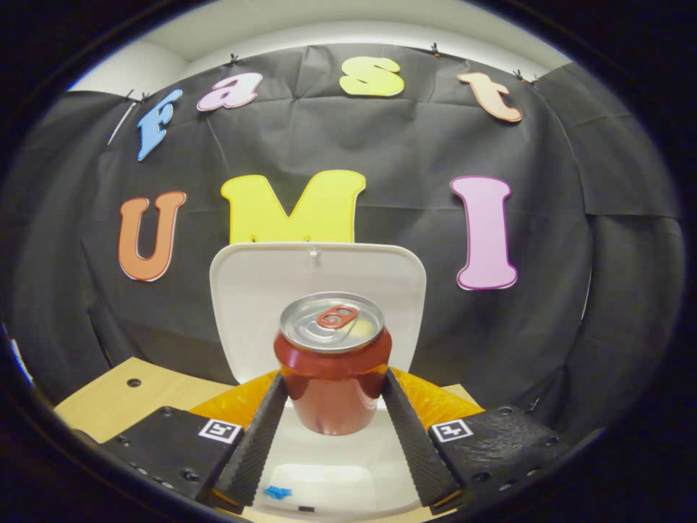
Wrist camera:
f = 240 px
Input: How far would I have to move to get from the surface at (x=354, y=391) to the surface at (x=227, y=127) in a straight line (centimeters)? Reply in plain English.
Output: approx 72.3 centimetres
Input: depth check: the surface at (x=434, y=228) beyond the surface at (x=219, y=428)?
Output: yes
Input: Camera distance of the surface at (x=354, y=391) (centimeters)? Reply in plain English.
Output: Maybe 9.3 centimetres.
